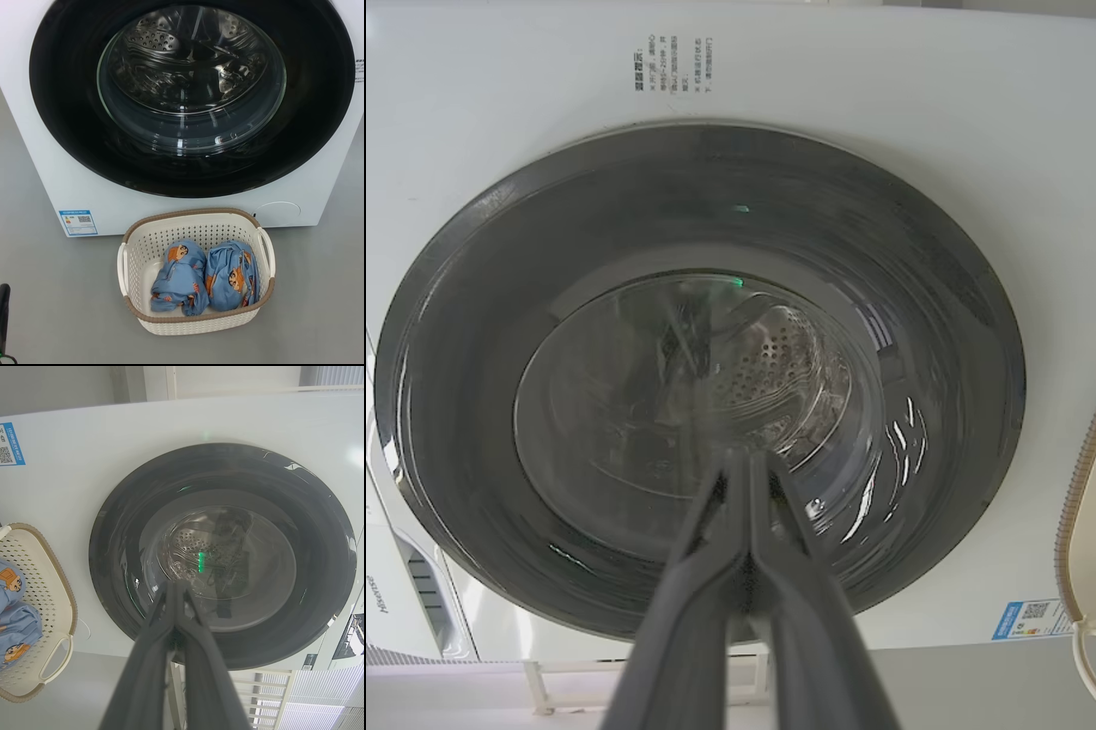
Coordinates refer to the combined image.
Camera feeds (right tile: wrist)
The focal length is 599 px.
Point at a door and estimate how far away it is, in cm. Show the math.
Location: (923, 301)
Edges: (376, 416), (1018, 334)
Apparent span = sqrt((1018 - 376)**2 + (416 - 334)**2) = 647 px
True span ~ 43.7 cm
Distance = focal length * true span / apparent span = 599 * 43.7 / 647 = 40.5 cm
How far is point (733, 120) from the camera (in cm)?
35.1
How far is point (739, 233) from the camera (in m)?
0.37
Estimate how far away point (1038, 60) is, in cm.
34.2
